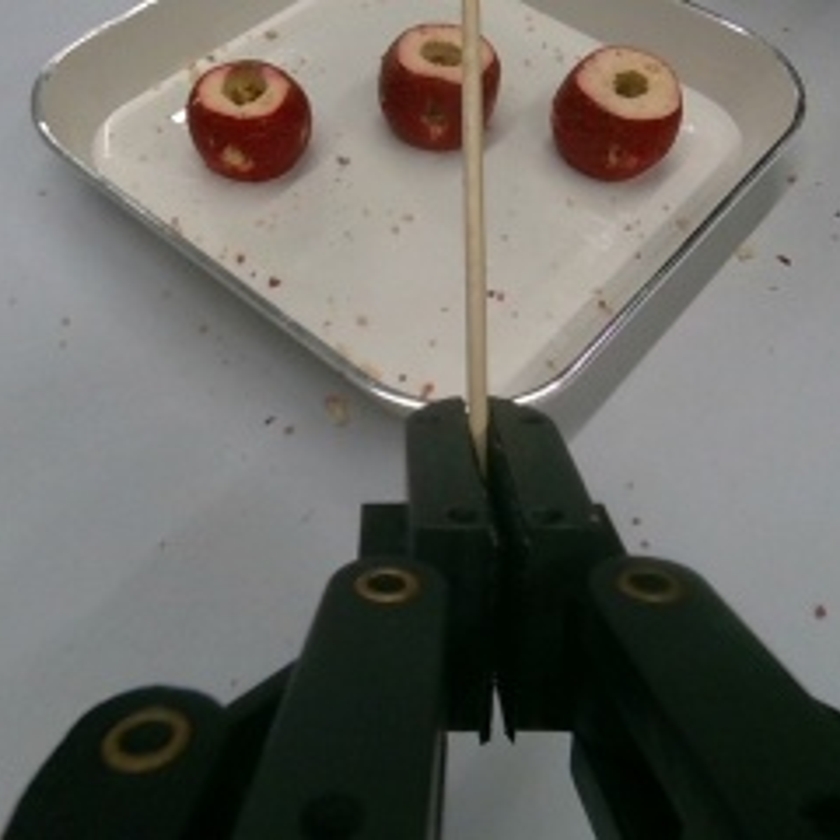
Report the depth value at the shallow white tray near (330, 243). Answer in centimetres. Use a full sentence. The z-distance from the camera to the shallow white tray near (330, 243) is 17.7 cm.
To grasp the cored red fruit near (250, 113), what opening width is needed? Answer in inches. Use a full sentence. Width-wise, the cored red fruit near (250, 113) comes in at 1.1 in.
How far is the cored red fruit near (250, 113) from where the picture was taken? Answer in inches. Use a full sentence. The cored red fruit near (250, 113) sits 6.8 in from the camera.
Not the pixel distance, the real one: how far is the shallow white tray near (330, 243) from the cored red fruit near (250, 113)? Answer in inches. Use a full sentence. The segment joining the shallow white tray near (330, 243) and the cored red fruit near (250, 113) has a length of 1.3 in.
